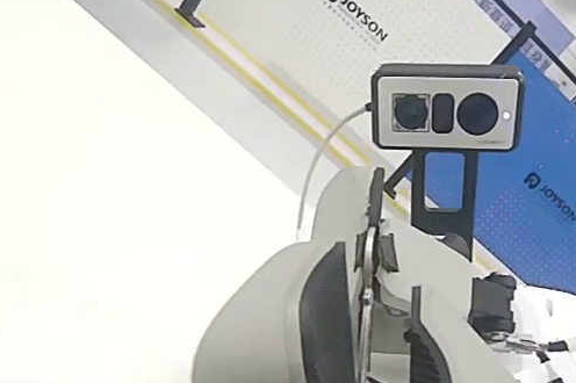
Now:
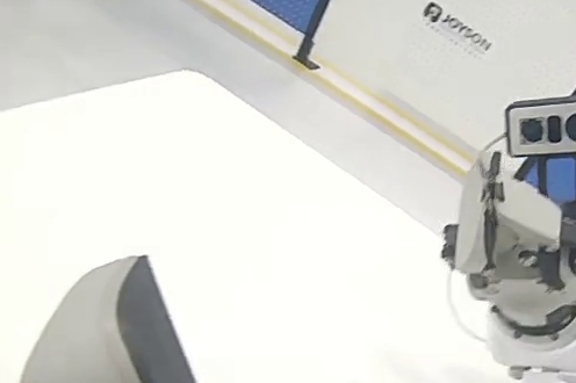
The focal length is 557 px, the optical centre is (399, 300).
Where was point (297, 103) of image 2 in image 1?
[177, 60]
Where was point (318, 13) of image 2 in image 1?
out of view
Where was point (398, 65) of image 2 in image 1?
[290, 41]
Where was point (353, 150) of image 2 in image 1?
[233, 121]
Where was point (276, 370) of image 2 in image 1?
[136, 350]
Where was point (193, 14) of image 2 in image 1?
out of view
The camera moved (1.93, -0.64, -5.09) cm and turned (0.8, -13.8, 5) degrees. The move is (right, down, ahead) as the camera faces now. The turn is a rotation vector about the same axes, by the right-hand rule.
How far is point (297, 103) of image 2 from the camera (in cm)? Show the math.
Same point in image 1: (177, 60)
Lens distortion: small
With the camera's turn undone = (177, 60) rotated by (-0.8, 13.8, -5) degrees = (304, 98)
Disparity in x = 304 − 297 = 7 px, too small to triangulate
Estimated depth ≈ 257.9 cm
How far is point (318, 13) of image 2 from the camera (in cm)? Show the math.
Same point in image 1: out of view, so can't triangulate
Estimated depth ≈ 284.7 cm
